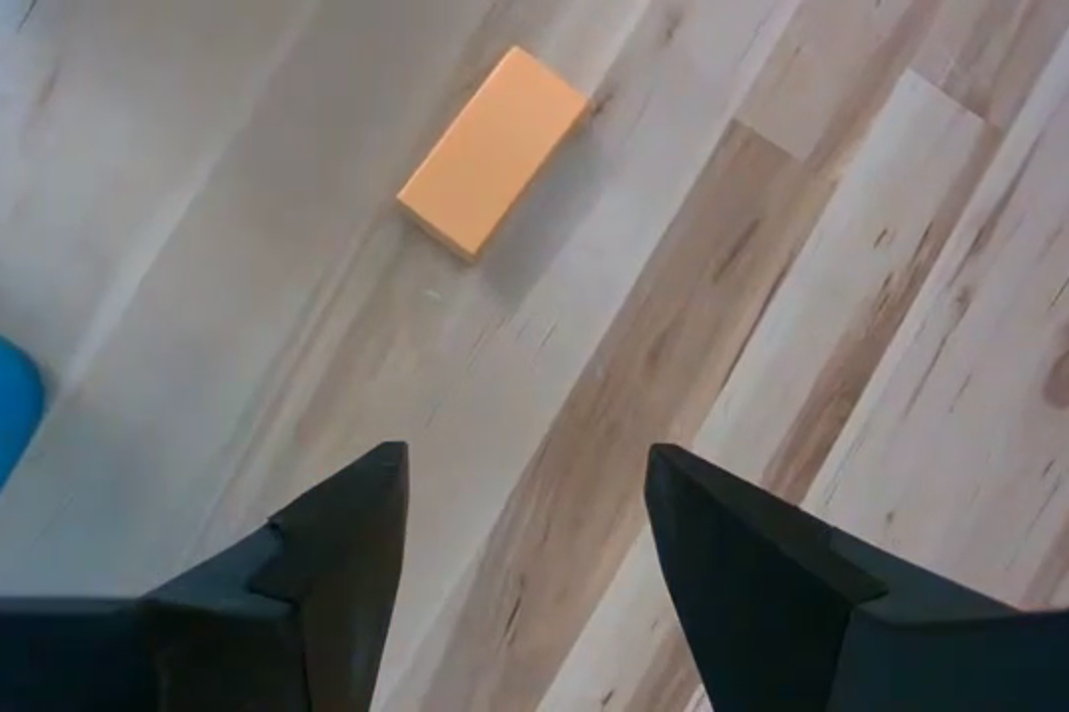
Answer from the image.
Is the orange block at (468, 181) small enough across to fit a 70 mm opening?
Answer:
Yes
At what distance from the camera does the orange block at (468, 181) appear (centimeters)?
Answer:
19.2 cm
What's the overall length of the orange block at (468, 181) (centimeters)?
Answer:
6.1 cm
